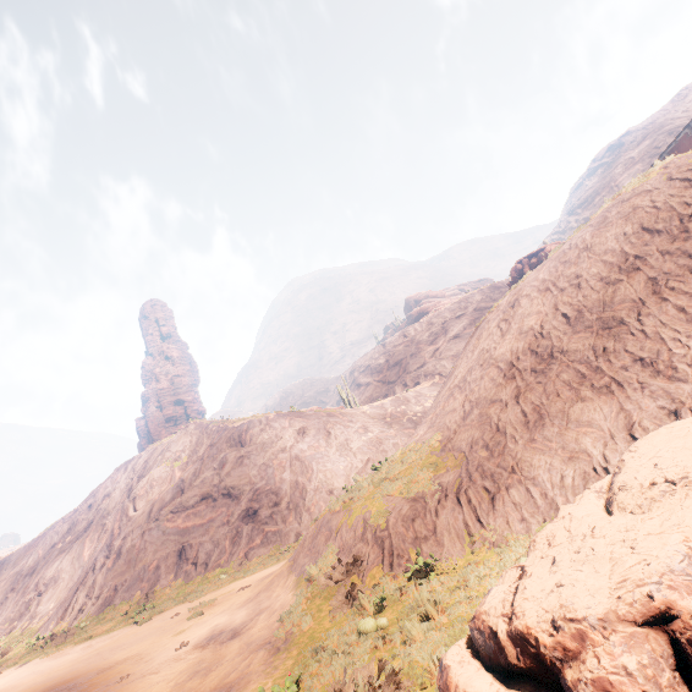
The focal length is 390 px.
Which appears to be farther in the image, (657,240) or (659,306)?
(657,240)

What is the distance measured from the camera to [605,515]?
11.3 feet

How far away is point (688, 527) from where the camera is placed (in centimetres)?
268

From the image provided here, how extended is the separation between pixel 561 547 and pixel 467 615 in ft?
13.9

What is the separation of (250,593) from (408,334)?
49.1 meters

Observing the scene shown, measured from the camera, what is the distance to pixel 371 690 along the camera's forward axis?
4.75m

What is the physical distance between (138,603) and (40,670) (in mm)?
5885

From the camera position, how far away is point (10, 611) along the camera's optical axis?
33.7 metres

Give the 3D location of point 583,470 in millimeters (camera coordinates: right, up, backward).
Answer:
(5313, -2807, -8793)

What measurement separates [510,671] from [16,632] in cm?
4339

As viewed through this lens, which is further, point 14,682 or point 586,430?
point 14,682

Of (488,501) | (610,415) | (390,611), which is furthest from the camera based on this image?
(488,501)

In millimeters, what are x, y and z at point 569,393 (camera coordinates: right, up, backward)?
(5926, -1287, -10510)

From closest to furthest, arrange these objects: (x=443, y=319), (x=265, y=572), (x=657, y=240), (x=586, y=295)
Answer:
(x=657, y=240), (x=586, y=295), (x=265, y=572), (x=443, y=319)

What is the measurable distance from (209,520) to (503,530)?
2184cm

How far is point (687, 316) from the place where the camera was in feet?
30.5

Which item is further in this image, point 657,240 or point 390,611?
point 657,240

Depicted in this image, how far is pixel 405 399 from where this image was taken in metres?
42.1

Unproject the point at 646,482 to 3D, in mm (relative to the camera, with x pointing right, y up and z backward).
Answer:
(2546, -1169, -3344)

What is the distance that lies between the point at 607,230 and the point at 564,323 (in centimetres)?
356

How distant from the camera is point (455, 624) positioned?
6.15 metres

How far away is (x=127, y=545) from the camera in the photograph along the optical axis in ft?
87.7

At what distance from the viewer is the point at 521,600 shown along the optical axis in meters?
2.99
